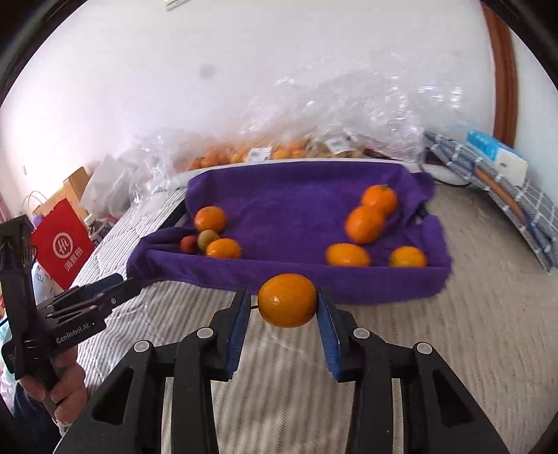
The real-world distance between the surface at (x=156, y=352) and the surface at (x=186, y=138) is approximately 44.3 centimeters.
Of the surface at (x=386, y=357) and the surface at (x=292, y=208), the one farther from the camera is the surface at (x=292, y=208).
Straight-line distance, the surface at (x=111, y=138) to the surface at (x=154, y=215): 49.0 centimeters.
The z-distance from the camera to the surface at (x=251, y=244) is 24.7 centimeters.
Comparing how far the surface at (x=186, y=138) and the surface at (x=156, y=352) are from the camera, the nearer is the surface at (x=156, y=352).
